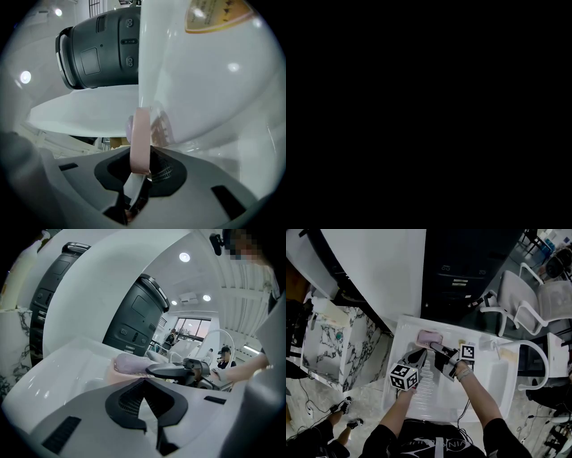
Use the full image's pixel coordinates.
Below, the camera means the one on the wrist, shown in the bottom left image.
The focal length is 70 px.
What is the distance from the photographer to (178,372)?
119 millimetres

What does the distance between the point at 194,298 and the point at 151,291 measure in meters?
6.01

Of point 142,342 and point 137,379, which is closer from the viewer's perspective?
point 137,379

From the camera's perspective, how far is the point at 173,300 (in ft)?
17.24

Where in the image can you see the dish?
(130, 362)

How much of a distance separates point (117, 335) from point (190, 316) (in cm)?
725.1

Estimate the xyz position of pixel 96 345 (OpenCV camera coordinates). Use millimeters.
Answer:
(-126, 5, 162)

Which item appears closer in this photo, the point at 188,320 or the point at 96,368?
the point at 96,368

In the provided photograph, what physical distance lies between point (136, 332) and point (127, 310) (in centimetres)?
20.1

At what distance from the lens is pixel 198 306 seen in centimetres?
420.3

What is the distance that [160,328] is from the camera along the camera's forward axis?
6.77 metres

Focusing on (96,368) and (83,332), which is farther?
(83,332)

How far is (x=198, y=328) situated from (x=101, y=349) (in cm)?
688.8

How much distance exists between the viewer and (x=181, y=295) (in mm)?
4347

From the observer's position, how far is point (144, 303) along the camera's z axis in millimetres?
511

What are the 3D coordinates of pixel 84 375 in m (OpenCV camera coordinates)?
(-0.094, 0.051, 0.082)

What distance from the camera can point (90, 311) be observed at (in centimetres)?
14.6

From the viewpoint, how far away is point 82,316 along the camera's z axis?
14.0 cm
